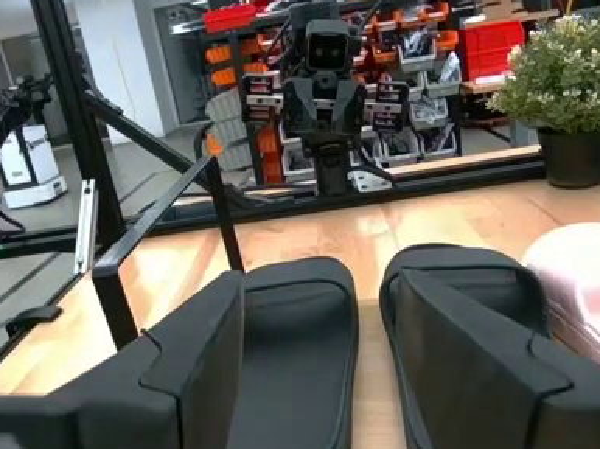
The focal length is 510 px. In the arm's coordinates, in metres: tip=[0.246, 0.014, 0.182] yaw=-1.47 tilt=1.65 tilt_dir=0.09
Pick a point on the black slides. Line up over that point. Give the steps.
Black slides: at (299, 334)
Spot straight below the gripper: below the picture
Error right in the picture ≈ -0.015 m
Error up in the picture ≈ 0.193 m
Picture right, in the arm's axes = (cos(yaw), sin(yaw)) = (cos(-1.47), sin(-1.47)) = (0.101, -0.995)
Picture up, in the arm's axes = (-sin(yaw), cos(yaw)) = (0.995, 0.101)
Move = error right · picture right + error up · picture up = -0.015 · (0.101, -0.995) + 0.193 · (0.995, 0.101) = (0.191, 0.034) m
Target = tip + move = (0.246, 0.014) + (0.191, 0.034) = (0.437, 0.048) m
Length of the move = √(0.191² + 0.034²) = 0.194 m
Lined up before the move (within 0.02 m)? 0.194 ≥ 0.02, so no
